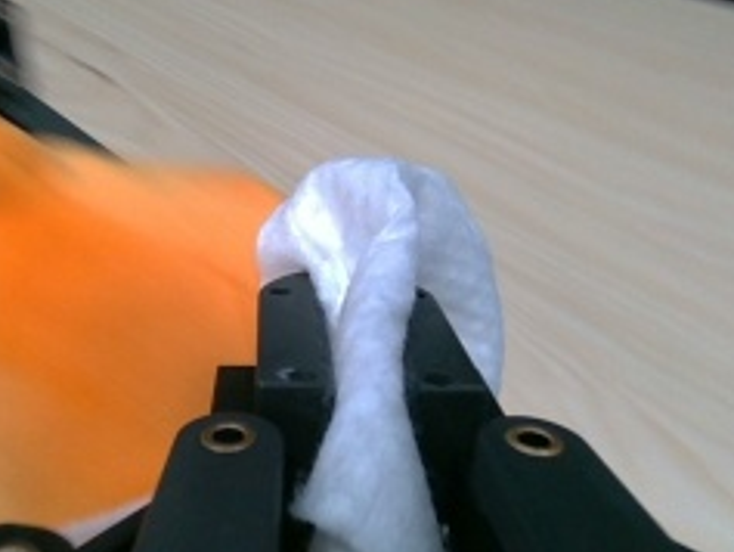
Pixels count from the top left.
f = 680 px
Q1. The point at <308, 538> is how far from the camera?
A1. Somewhere near 7.3 centimeters.

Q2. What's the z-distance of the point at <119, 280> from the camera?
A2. Approximately 10.5 centimeters.

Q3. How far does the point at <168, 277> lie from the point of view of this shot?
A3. That's 10.7 centimeters.

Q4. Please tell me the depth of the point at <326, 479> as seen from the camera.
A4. It's about 7.3 centimeters away.

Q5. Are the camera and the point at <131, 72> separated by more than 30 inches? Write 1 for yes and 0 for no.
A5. 0

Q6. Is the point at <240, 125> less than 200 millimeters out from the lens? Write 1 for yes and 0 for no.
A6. 0

